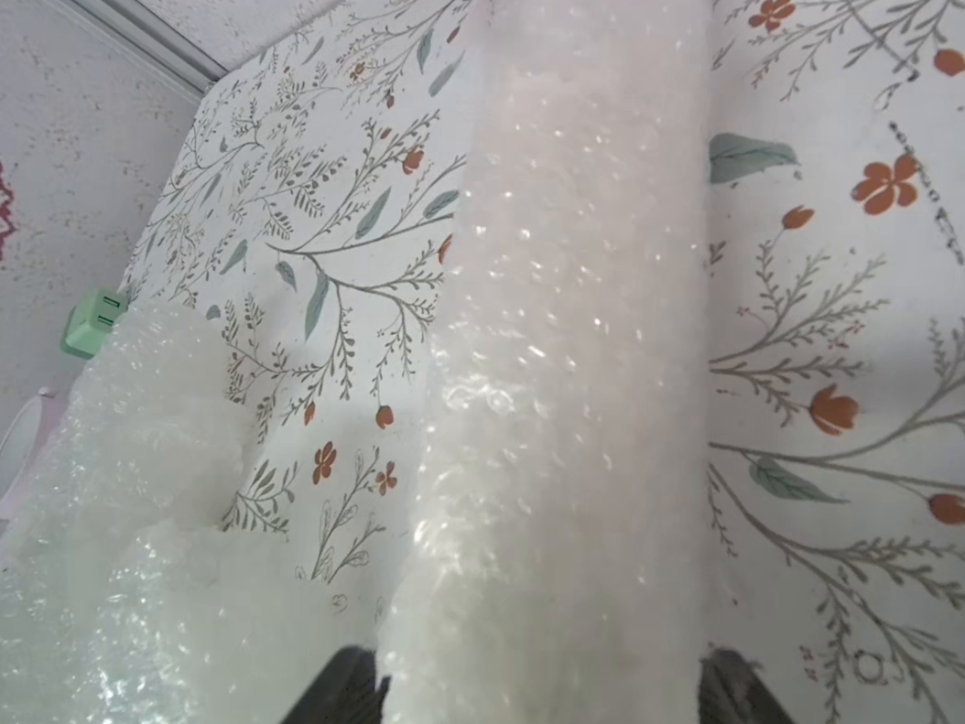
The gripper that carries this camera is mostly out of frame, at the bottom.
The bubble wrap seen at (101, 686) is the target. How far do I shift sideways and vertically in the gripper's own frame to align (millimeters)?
Left: 115 millimeters, then down: 59 millimeters.
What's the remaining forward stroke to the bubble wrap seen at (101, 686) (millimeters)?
Around 42 millimeters.
